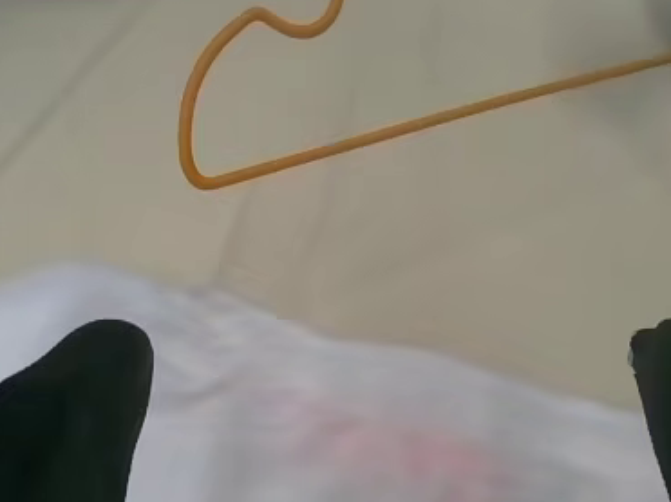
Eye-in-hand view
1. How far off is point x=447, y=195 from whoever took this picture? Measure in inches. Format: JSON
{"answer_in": 12.8}
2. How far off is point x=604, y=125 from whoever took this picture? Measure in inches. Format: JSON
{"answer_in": 13.6}
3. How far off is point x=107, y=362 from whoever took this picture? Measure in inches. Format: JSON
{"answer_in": 3.4}
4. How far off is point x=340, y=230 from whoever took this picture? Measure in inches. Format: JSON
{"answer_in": 12.5}
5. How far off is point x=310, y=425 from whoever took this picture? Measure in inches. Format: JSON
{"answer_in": 9.4}
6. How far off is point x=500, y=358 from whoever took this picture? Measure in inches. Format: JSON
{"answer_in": 9.9}
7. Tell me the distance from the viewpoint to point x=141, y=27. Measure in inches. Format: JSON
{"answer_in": 20.1}
